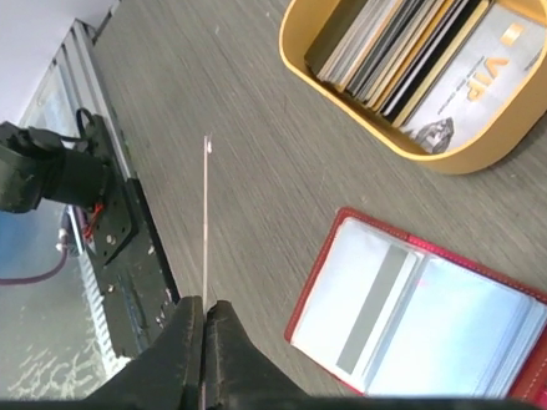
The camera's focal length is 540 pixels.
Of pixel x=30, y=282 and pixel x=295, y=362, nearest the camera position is pixel x=295, y=362.
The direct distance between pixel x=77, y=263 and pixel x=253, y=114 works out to 30.6 cm.
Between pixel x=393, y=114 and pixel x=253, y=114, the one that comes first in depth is pixel x=393, y=114.
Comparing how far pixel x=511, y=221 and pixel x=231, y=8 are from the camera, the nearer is pixel x=511, y=221.
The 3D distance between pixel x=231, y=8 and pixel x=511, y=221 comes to 34.3 cm.
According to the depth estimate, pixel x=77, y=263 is 62.7 cm from the camera.
